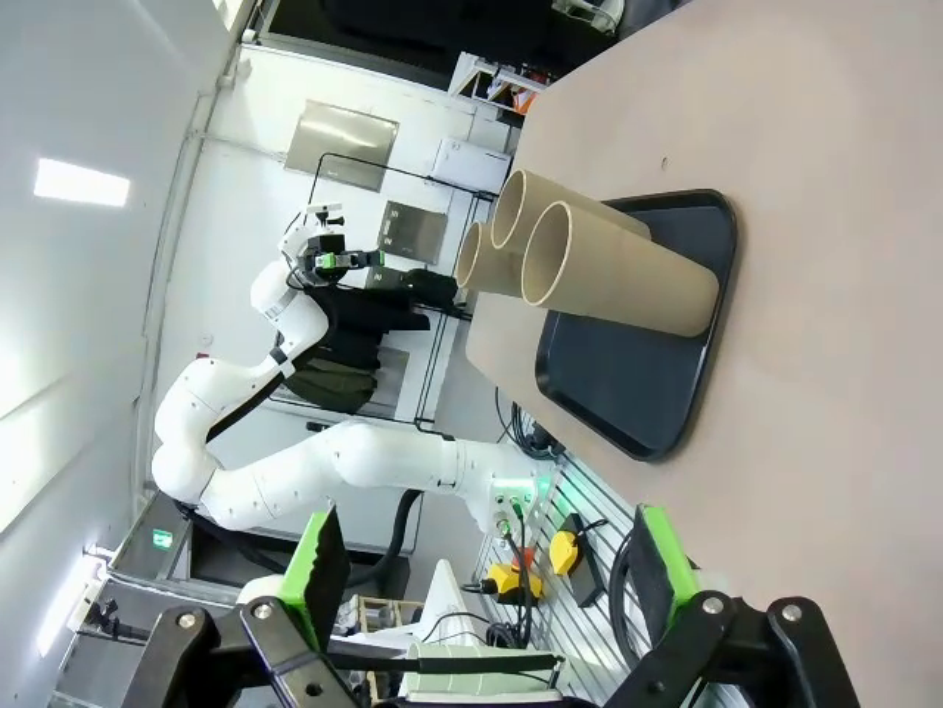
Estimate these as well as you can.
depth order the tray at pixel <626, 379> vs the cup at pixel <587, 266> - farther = tray
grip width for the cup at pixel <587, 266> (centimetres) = 7
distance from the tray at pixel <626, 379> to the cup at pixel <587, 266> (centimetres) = 21
